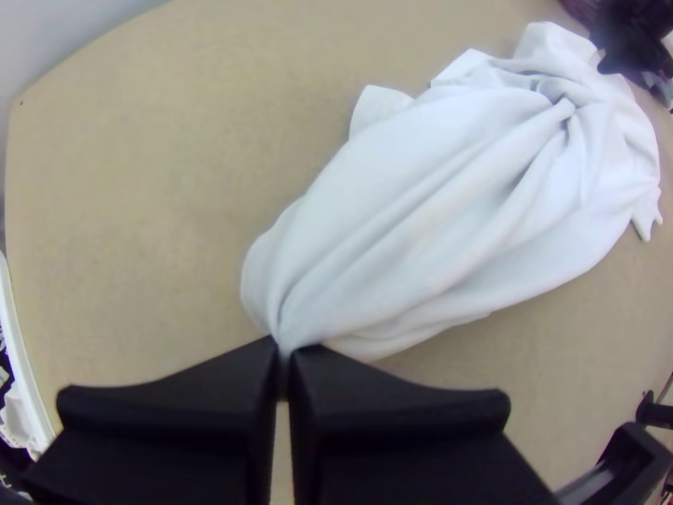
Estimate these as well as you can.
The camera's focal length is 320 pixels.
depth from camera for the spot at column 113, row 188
Approximately 228 millimeters.
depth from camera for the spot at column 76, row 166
Approximately 230 millimeters.
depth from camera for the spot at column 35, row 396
Approximately 173 millimeters.
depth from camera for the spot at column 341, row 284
Approximately 109 millimeters.
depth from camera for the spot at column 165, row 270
Approximately 218 millimeters.
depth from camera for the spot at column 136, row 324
Approximately 207 millimeters.
